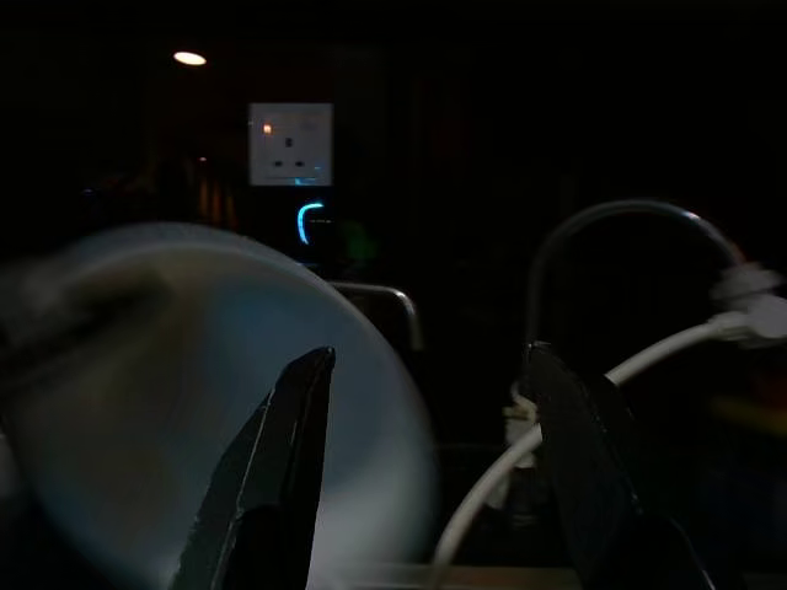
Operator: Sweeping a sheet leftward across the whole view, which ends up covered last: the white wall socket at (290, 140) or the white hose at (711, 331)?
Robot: the white wall socket
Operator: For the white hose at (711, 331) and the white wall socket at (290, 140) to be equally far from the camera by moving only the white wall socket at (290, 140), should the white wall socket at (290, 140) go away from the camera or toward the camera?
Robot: toward the camera
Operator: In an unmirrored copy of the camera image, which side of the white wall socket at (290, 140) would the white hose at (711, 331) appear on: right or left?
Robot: right
